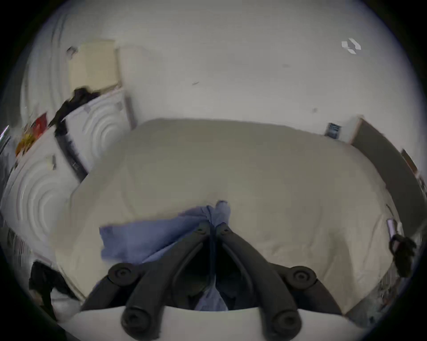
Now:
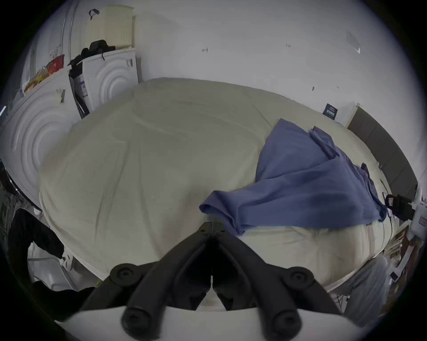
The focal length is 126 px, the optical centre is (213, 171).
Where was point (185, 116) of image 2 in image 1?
[176, 210]
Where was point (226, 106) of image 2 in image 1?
[219, 180]
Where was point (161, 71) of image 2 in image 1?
[153, 111]
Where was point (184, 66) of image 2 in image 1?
[175, 105]
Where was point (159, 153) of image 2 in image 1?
hidden
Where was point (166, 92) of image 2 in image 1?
[156, 154]
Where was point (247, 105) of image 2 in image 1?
[243, 170]
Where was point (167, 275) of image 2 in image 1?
on the gripper
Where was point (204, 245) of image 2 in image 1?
on the gripper
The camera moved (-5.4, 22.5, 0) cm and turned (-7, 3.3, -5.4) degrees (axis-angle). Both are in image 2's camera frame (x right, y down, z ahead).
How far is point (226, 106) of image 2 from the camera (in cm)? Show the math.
In image 1: (219, 180)
Lens distortion: too large to triangulate
Depth ≈ 43.5 cm
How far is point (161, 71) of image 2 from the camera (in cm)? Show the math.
In image 1: (153, 111)
Lens distortion: too large to triangulate
Depth ≈ 85.8 cm
